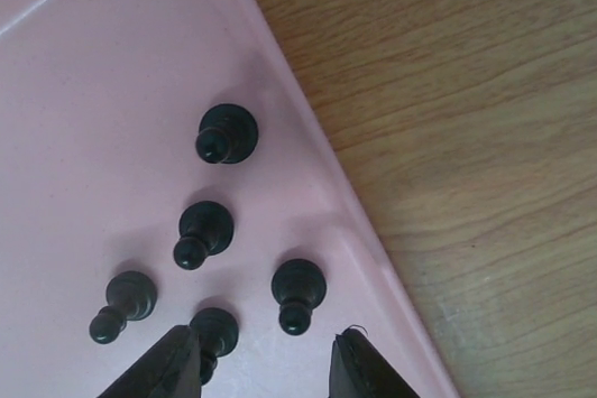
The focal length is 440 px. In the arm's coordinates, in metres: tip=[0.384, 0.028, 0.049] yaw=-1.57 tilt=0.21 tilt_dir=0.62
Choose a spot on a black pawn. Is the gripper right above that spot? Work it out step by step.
Black pawn: pixel (130, 290)
Where the gripper would land: (277, 315)
Gap right in the picture ~ -0.045 m
Gap up in the picture ~ -0.003 m
Picture right, in the arm's axes = (cos(yaw), sin(yaw)) = (cos(-1.57), sin(-1.57)) = (0.001, -1.000)
Picture up, in the arm's axes = (-sin(yaw), cos(yaw)) = (1.000, 0.001)
Move = gap right * picture right + gap up * picture up = -0.045 * (0.001, -1.000) + (-0.003) * (1.000, 0.001) = (-0.003, 0.045) m
New position = tip + move = (0.384, 0.028) + (-0.003, 0.045) = (0.381, 0.073) m
Distance to move = sqrt((-0.003)**2 + 0.045**2) = 0.045 m
Lined up (within 0.02 m)? 0.045 >= 0.02, so no
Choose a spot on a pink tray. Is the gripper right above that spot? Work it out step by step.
Pink tray: pixel (63, 81)
Where the gripper would land: (277, 315)
Gap right in the picture ~ -0.062 m
Gap up in the picture ~ 0.057 m
Picture right, in the arm's axes = (cos(yaw), sin(yaw)) = (cos(-1.57), sin(-1.57)) = (0.001, -1.000)
Picture up, in the arm's axes = (-sin(yaw), cos(yaw)) = (1.000, 0.001)
Move = gap right * picture right + gap up * picture up = -0.062 * (0.001, -1.000) + 0.057 * (1.000, 0.001) = (0.057, 0.062) m
New position = tip + move = (0.384, 0.028) + (0.057, 0.062) = (0.441, 0.090) m
Distance to move = sqrt(0.057**2 + 0.062**2) = 0.084 m
Lined up (within 0.02 m)? 0.084 >= 0.02, so no
